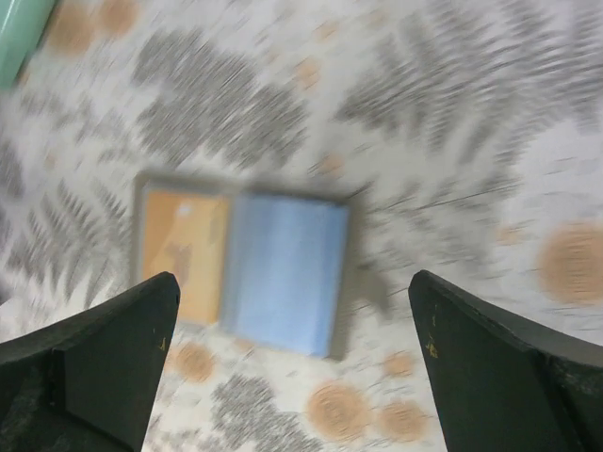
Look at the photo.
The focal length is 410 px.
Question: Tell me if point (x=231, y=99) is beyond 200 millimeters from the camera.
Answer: Yes.

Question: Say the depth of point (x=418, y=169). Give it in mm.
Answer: 243 millimeters.

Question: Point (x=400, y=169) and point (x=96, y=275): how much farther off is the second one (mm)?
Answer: 57 millimeters.

